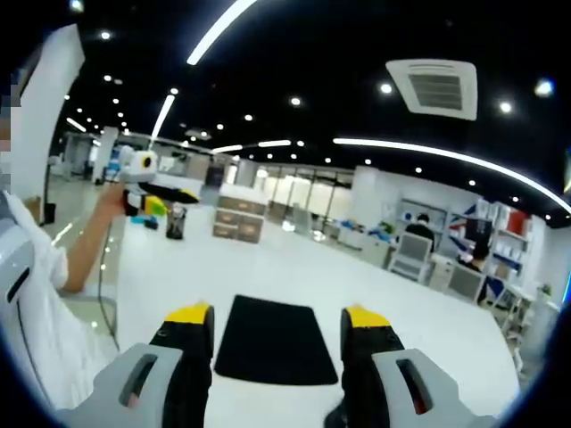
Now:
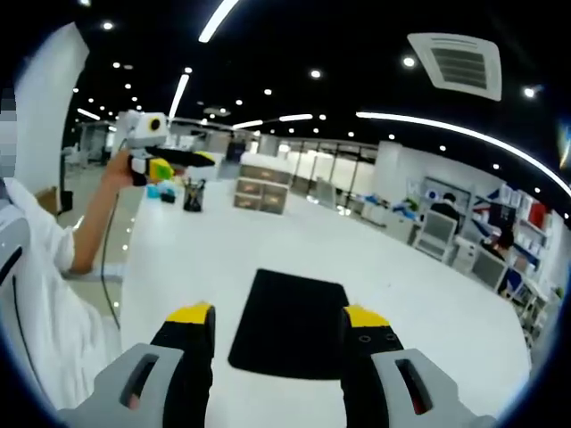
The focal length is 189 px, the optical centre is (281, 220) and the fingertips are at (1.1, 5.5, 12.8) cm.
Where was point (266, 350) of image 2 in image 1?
[248, 362]
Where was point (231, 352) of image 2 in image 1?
[217, 363]
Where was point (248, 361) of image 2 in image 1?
[234, 370]
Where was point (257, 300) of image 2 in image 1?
[236, 321]
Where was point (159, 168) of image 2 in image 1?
[154, 205]
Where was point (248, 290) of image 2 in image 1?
[228, 312]
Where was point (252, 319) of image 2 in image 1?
[234, 337]
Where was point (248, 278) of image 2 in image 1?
[227, 302]
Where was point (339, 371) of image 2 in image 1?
[322, 377]
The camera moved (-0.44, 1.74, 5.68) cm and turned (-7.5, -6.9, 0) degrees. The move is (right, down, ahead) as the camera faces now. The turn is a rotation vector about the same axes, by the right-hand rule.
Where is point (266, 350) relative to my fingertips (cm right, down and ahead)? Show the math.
In image 1: (248, 362)
Lens distortion: too large to triangulate
Depth ≈ 21.5 cm
Right of the camera ≈ -2.0 cm
Down from the camera ≈ 17.9 cm
From the fingertips = (right, down, depth) − fingertips = (-2.0, 17.9, 21.5) − (1.1, 5.5, 12.8) = (-3.1, 12.4, 8.7) cm
Between the fingers? no
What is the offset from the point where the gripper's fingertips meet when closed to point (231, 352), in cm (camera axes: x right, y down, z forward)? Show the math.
In image 1: (217, 363)
Lens distortion: too large to triangulate
Depth ≈ 19.9 cm
Right of the camera ≈ -6.5 cm
Down from the camera ≈ 17.4 cm
From the fingertips = (right, down, depth) − fingertips = (-6.5, 17.4, 19.9) − (1.1, 5.5, 12.8) = (-7.6, 11.9, 7.1) cm
Between the fingers? no
